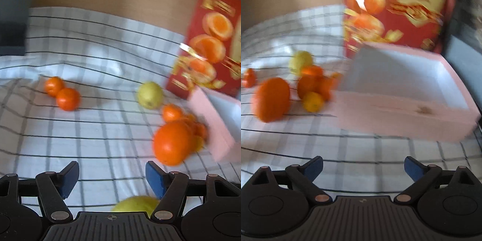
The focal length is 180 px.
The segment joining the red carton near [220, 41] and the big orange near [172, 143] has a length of 32 centimetres.
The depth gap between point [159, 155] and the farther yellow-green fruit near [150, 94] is 9 centimetres.
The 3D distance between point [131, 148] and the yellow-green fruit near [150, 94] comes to 13 centimetres.
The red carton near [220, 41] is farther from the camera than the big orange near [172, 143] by 11 centimetres.
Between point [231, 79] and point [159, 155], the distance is 35 centimetres.
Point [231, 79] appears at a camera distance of 42 centimetres.
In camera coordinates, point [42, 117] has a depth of 29 centimetres.
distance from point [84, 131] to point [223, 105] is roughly 42 centimetres
